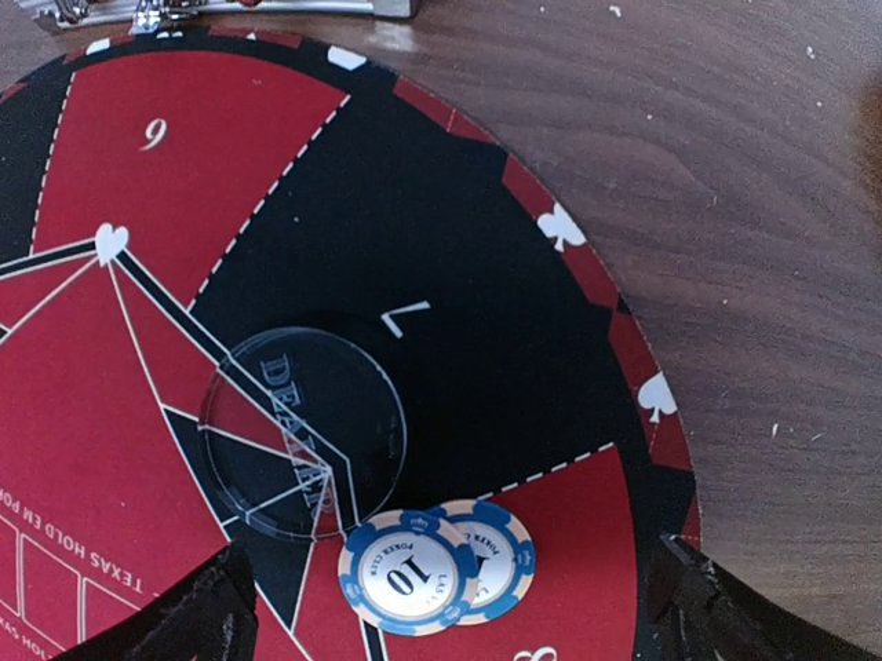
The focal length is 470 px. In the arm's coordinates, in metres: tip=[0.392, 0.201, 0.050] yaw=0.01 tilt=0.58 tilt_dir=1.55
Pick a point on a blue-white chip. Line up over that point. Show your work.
Blue-white chip: pixel (405, 568)
Going straight down, the gripper lands at: (453, 542)
Error right in the picture ≈ -0.014 m
Error up in the picture ≈ -0.008 m
Picture right, in the arm's axes = (cos(yaw), sin(yaw)) = (cos(0.01), sin(0.01)) = (1.000, 0.010)
Picture up, in the arm's axes = (-sin(yaw), cos(yaw)) = (-0.010, 1.000)
Move = error right · picture right + error up · picture up = -0.014 · (1.000, 0.010) + (-0.008) · (-0.010, 1.000) = (-0.014, -0.008) m
Target = tip + move = (0.392, 0.201) + (-0.014, -0.008) = (0.378, 0.193) m
Distance to move = √((-0.014)² + (-0.008)²) = 0.016 m
Already lined up (within 0.02 m)? 0.016 < 0.02, so yes
